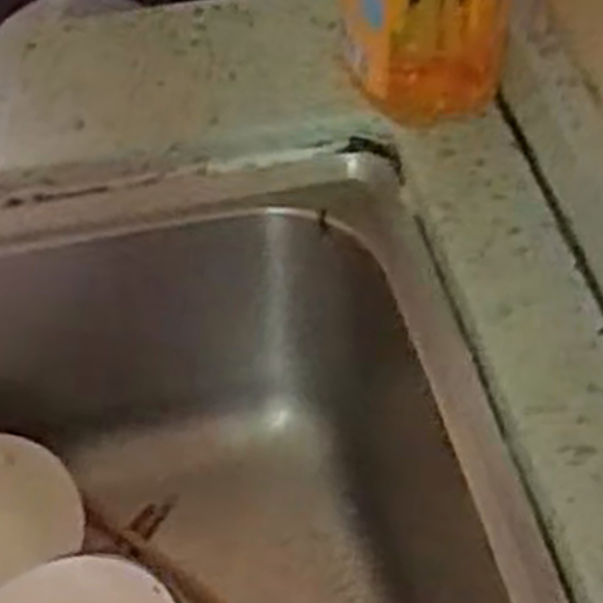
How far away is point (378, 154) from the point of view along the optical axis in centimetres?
65.0

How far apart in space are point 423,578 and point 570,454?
20.4 centimetres

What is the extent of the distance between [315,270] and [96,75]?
0.521 feet

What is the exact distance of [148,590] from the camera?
0.596 meters

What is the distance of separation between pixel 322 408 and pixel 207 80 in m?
0.229

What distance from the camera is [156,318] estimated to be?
0.711 meters

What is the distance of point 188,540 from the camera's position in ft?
2.380

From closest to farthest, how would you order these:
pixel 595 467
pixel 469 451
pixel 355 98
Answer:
1. pixel 595 467
2. pixel 469 451
3. pixel 355 98

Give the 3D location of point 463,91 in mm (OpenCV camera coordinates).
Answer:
(83, -107, 636)

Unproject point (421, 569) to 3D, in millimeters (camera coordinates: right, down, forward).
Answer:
(69, 153, 680)

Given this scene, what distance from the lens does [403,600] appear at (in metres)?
0.679

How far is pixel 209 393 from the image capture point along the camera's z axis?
76.1cm

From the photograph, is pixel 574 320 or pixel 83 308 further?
pixel 83 308

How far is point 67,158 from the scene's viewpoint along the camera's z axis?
61.7 centimetres

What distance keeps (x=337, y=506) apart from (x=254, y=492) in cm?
5.2

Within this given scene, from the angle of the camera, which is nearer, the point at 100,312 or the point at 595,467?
the point at 595,467

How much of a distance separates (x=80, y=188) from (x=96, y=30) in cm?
11.2

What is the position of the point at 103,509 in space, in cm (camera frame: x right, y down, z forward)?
(-12.2, 12.8, 72.9)

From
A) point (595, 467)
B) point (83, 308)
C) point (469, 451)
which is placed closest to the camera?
point (595, 467)

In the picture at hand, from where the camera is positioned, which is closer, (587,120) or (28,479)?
(587,120)

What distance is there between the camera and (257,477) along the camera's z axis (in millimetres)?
731

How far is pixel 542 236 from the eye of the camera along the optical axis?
0.588 m

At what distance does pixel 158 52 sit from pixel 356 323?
192 mm
